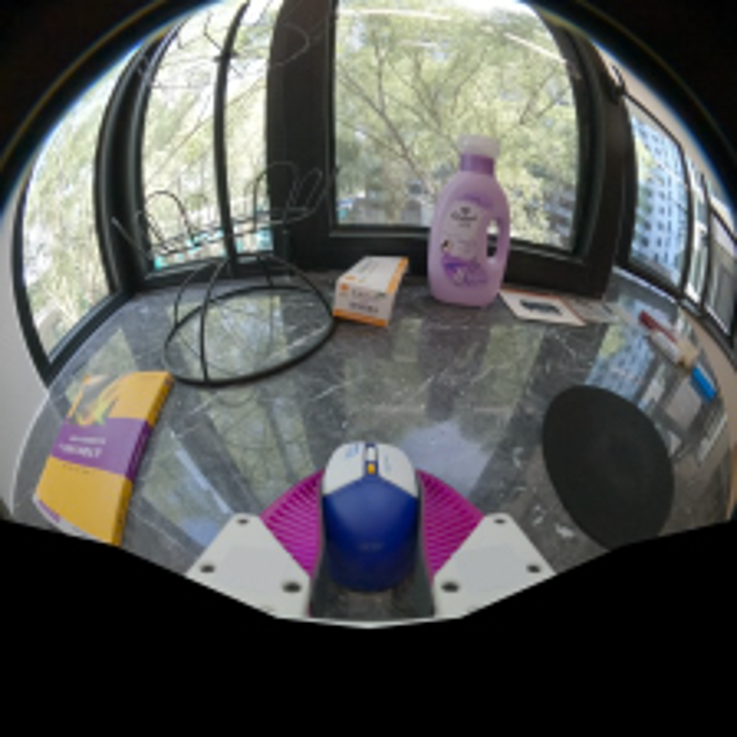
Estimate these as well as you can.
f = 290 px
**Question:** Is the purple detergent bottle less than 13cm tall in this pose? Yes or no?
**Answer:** no

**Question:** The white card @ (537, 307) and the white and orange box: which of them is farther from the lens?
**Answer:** The white card is further away.

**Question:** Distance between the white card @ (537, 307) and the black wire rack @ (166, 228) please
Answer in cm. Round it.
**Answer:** Around 80cm, point to point.

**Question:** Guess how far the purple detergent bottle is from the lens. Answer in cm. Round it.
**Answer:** Estimated at 39cm.

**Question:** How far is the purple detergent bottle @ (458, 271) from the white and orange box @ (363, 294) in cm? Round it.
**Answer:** Approximately 15cm.

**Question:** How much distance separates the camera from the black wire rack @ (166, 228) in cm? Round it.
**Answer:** About 48cm from the camera.

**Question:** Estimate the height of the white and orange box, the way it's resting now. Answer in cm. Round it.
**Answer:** Its top is 6cm up.

